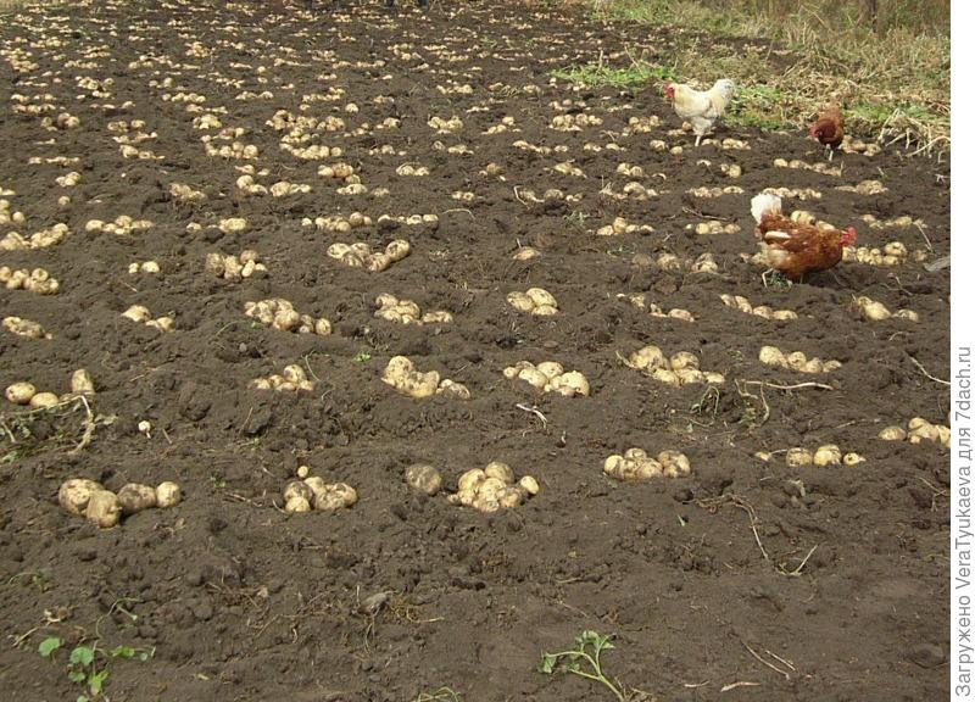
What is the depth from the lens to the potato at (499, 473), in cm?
299.6
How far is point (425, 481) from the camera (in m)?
2.975
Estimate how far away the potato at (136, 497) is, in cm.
277.3
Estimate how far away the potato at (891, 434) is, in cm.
339.6
